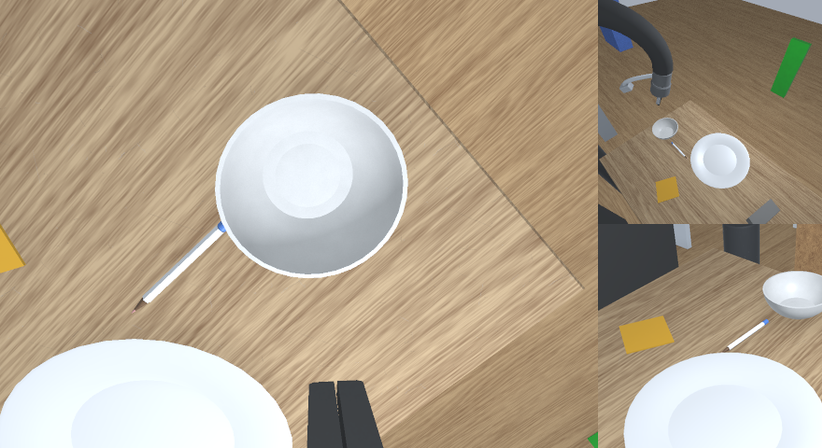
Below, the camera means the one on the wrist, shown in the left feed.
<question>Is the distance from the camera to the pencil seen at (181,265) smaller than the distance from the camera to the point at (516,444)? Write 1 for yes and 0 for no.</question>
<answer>1</answer>
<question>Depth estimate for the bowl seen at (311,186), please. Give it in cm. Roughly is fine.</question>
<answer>roughly 30 cm</answer>
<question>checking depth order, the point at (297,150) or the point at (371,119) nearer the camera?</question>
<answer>the point at (371,119)</answer>
